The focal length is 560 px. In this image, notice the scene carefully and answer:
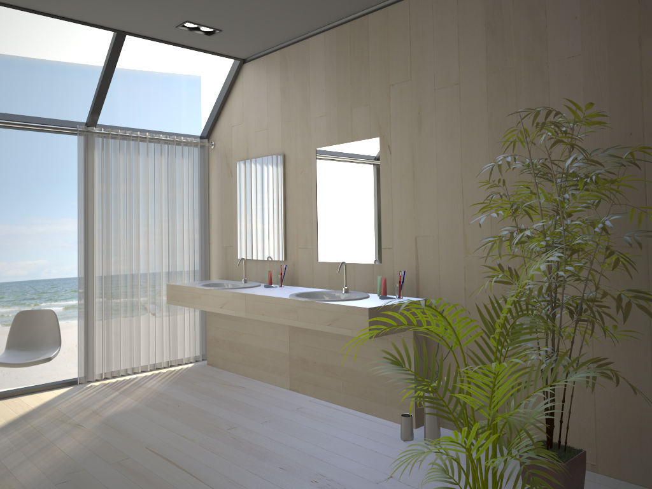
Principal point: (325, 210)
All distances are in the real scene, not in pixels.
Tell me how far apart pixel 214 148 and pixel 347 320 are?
2.71 meters

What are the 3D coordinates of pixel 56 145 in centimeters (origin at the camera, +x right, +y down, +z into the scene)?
(-663, -160, 1385)

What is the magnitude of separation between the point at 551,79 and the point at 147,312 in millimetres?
3690

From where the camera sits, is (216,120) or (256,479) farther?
(216,120)

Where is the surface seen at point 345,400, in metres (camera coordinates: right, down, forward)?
(0.13, 1.30, 3.87)

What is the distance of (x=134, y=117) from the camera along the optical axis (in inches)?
579

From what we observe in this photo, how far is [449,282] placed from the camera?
11.2 feet

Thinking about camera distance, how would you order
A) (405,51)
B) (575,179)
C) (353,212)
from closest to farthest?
(575,179) < (405,51) < (353,212)

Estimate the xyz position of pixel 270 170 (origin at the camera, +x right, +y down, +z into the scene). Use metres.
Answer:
(-0.46, -0.33, 4.70)

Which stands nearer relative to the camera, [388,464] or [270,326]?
[388,464]

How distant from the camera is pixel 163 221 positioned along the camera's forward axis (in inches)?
199

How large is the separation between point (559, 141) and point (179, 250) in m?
3.84

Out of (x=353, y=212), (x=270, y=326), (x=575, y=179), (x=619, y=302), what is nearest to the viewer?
(x=619, y=302)

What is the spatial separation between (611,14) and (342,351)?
2578mm

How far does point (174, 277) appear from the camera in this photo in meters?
5.08

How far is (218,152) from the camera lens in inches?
210

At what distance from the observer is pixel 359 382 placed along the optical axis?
377cm

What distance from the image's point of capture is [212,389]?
4354 millimetres

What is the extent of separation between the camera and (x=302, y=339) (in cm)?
420

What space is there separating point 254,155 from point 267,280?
1.13m

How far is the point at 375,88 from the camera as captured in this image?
3.88 meters

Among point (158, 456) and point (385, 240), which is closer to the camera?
point (158, 456)

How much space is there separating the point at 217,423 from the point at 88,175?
2329 mm
